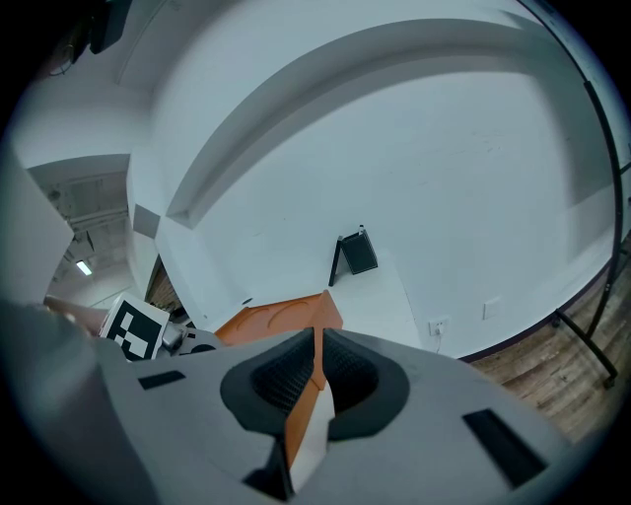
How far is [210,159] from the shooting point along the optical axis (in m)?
0.623

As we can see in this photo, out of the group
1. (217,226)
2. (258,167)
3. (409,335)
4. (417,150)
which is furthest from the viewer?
(217,226)

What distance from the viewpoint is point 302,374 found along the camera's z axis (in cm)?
8.0

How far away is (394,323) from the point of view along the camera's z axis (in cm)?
25.1

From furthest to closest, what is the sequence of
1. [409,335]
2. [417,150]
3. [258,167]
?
[258,167]
[417,150]
[409,335]

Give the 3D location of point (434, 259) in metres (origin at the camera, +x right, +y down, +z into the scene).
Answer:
(0.461, 0.025, 0.495)

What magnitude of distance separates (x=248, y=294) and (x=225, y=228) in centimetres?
44.6

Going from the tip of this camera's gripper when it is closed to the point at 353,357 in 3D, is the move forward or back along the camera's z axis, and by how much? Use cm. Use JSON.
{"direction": "back", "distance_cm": 3.7}

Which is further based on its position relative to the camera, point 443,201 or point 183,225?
point 183,225

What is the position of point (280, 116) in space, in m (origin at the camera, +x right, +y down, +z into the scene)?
(-0.163, -0.620, 0.528)

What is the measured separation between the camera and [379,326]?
0.261m

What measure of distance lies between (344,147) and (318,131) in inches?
5.15

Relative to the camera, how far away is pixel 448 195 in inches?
16.49

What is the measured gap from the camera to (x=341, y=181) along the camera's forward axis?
53.7cm

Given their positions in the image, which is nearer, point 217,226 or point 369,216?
point 369,216

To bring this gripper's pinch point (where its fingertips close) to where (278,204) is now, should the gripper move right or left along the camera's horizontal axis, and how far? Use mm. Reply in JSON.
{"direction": "left", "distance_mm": 167}

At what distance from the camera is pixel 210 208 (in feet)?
2.753

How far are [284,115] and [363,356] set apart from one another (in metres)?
0.828

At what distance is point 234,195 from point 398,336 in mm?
916

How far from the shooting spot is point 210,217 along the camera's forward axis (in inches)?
33.88

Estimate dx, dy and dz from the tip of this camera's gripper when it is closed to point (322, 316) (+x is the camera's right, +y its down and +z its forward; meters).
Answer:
(0.018, 0.057, 0.145)

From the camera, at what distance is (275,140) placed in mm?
570

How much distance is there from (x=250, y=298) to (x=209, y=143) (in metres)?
0.890

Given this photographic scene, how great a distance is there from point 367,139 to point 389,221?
12.62 inches

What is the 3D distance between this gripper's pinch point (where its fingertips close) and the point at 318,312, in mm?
149

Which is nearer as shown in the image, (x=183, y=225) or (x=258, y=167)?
(x=258, y=167)

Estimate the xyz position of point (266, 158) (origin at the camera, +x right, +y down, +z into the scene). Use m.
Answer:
(-0.232, -0.445, 0.610)
